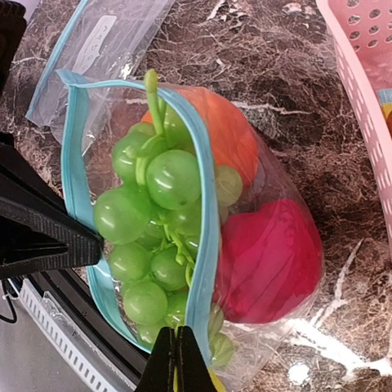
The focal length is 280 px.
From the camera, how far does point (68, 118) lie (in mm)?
112

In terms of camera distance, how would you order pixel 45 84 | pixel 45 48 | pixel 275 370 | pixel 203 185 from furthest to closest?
1. pixel 45 48
2. pixel 45 84
3. pixel 275 370
4. pixel 203 185

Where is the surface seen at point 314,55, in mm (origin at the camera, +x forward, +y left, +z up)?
(185, -93, 108)

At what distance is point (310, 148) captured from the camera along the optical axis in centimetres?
18.6

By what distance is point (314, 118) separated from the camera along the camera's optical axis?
0.18 m

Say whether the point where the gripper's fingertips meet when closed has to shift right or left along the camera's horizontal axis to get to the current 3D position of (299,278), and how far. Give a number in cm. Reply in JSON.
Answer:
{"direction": "right", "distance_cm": 5.9}

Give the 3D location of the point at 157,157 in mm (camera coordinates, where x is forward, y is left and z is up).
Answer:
(85, 12, 12)

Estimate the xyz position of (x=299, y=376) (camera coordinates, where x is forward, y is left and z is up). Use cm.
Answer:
(17.7, -8.3, -13.8)

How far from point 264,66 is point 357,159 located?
10.1 centimetres

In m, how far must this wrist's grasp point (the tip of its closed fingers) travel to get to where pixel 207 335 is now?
0.02

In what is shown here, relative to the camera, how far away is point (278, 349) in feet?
0.61

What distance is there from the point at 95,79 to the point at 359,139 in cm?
27.2

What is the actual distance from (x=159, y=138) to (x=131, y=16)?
0.26m

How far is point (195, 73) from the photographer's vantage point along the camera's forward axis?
0.756ft

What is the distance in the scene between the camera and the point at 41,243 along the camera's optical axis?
12.4 cm

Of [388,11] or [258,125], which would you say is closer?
[388,11]

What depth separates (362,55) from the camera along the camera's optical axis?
0.510 ft

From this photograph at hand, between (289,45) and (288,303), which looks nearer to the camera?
(288,303)

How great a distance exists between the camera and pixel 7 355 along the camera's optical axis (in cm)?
37.3

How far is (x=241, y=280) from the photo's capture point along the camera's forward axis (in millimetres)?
123

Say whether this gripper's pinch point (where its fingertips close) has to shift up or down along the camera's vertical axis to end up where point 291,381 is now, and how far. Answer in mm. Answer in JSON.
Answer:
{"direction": "down", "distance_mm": 92}

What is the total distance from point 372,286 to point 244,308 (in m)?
0.10

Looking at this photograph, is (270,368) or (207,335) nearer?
(207,335)

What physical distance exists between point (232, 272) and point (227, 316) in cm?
2.6

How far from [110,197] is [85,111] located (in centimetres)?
5.3

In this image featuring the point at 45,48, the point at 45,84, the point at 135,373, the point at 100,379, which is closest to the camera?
the point at 135,373

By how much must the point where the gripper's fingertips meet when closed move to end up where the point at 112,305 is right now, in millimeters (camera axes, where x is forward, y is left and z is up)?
(29, 33, 0)
